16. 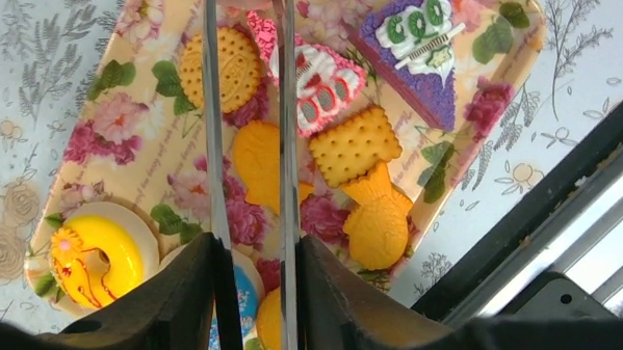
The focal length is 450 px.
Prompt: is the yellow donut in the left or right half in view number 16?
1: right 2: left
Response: 2

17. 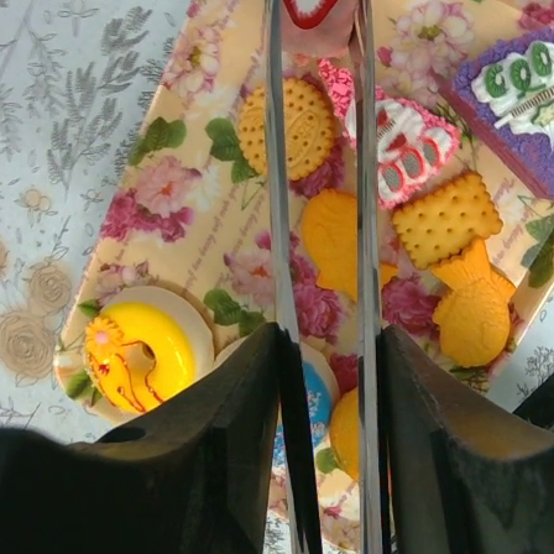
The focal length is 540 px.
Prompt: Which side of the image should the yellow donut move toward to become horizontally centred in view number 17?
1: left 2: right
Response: 2

